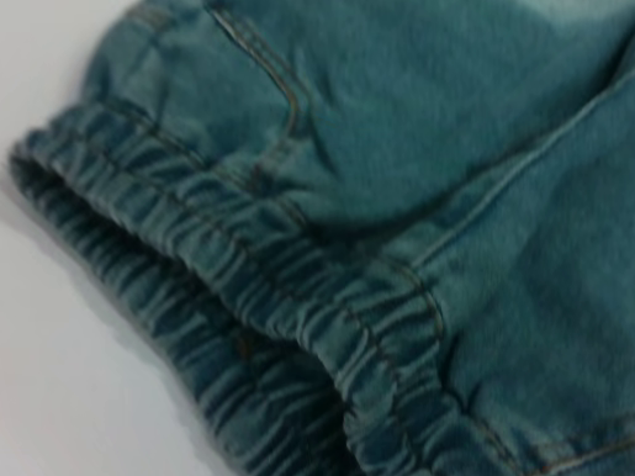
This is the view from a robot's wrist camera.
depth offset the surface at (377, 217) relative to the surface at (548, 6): -11 cm.
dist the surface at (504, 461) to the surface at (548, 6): 25 cm.
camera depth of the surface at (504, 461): 22 cm.
